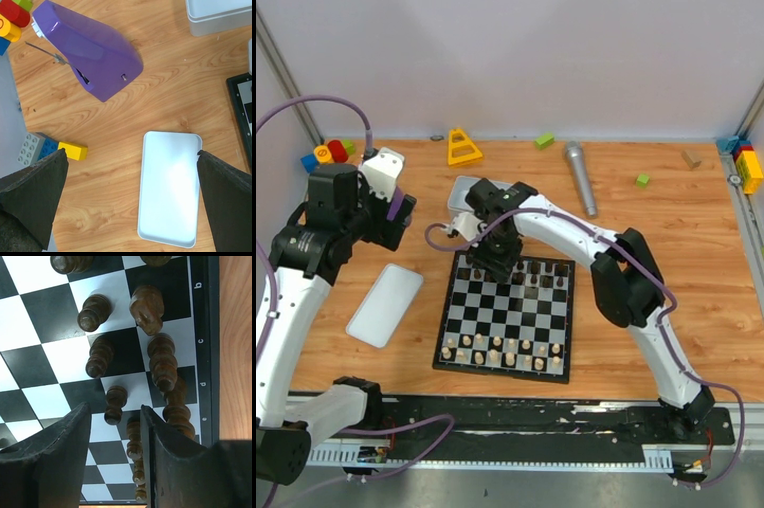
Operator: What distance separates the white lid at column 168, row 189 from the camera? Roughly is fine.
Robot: It's about 39 cm away.
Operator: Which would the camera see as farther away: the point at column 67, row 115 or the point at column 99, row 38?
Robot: I'd go with the point at column 67, row 115.
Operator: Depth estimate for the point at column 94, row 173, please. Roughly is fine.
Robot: It's roughly 44 cm from the lens.
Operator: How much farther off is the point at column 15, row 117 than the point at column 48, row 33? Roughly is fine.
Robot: 27 cm farther.
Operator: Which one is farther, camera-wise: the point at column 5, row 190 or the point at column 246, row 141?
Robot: The point at column 246, row 141 is the more distant one.
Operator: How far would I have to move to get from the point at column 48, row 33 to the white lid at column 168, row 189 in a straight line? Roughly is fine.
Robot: Close to 30 cm.
